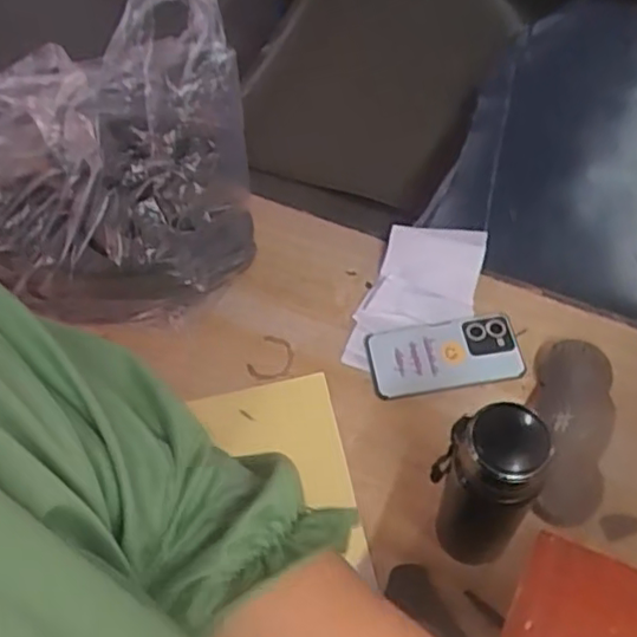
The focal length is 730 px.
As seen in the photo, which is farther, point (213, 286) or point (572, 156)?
point (572, 156)

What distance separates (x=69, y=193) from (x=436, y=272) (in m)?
0.448

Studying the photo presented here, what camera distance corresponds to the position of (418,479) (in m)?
0.758

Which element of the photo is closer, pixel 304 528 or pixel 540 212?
pixel 304 528

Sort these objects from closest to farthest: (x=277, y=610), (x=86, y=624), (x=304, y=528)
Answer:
(x=86, y=624), (x=277, y=610), (x=304, y=528)

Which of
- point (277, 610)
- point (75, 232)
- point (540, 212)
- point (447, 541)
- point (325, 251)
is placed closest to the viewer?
point (277, 610)

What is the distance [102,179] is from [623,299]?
0.803 meters

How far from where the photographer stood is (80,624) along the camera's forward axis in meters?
0.261

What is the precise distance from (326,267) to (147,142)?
0.889ft

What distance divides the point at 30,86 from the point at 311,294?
0.418 meters

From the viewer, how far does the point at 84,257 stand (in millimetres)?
811

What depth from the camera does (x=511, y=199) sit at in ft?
3.896

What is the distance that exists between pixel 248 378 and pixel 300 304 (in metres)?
0.117

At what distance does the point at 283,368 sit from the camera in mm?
858

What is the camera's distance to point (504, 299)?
0.879 metres

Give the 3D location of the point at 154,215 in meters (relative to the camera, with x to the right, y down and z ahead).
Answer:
(-0.186, -0.116, 0.824)

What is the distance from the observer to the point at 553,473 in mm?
744

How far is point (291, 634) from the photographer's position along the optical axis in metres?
0.324

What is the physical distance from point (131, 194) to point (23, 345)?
57.4cm

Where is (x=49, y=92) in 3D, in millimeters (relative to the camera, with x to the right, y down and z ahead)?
(-314, -263, 845)

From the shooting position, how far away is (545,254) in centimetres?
116.7

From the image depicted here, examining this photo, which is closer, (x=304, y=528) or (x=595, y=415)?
(x=304, y=528)

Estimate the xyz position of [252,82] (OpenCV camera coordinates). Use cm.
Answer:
(-19.5, -69.8, 214.7)
